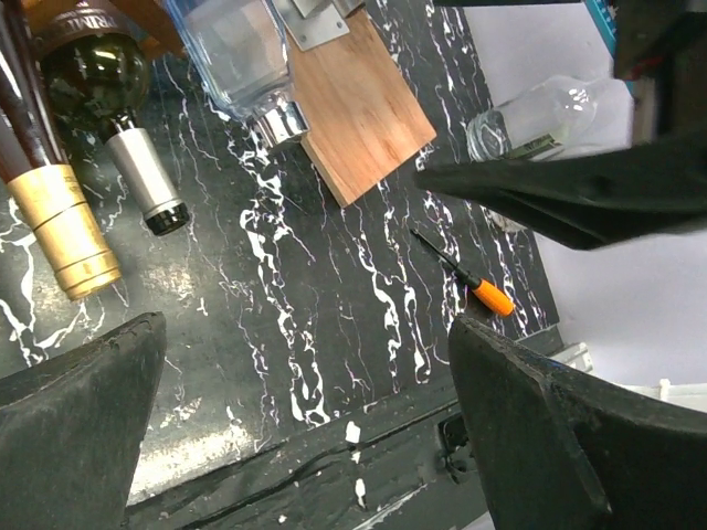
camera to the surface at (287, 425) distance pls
42.8 cm
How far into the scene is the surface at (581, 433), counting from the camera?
7.9 cm
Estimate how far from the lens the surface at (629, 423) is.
7.0 cm
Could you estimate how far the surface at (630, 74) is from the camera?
20.0 cm
